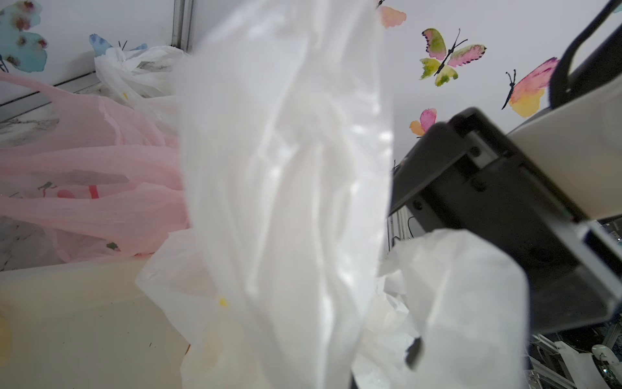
What distance is the point at (500,23) from the camera at?
18.4 inches
which is deeper the point at (89,219) or the point at (338,357)
The point at (89,219)
Tell me the depth offset from the point at (132,68) to the point at (532,56).
4.0 inches
How far away does the point at (71,207) sit from the point where this was shot?
6.4 inches
Find the distance between the point at (71,207) and the point at (532,56).
31.9 inches
What's the range from the camera to the point at (483,86)?
21.4 inches
how far away is the point at (89,219) from the point at (483,86)
29.9 inches
Estimate the true distance between the point at (338,357) and the point at (132,68).
20.9 inches
